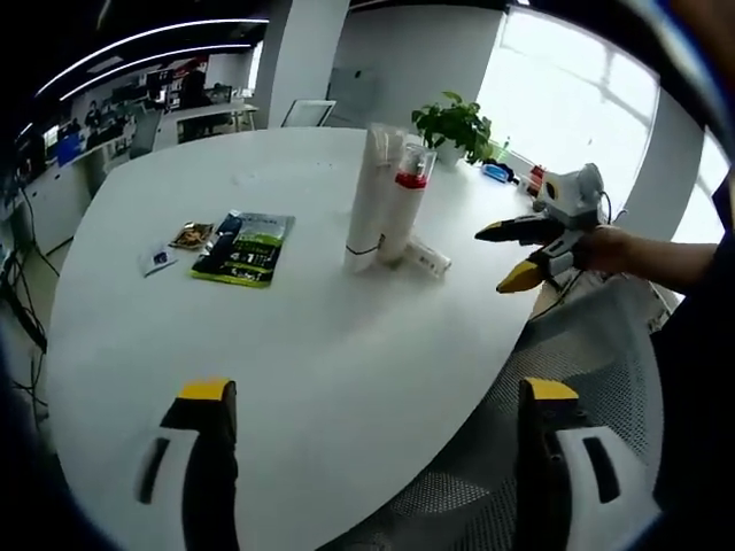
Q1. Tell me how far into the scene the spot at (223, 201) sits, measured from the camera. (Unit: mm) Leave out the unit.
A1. 384

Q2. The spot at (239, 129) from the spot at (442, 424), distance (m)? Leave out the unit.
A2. 3.666

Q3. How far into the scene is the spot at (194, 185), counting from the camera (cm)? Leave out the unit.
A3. 41.4

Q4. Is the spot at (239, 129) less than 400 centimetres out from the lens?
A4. yes

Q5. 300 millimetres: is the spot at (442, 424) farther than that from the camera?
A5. no

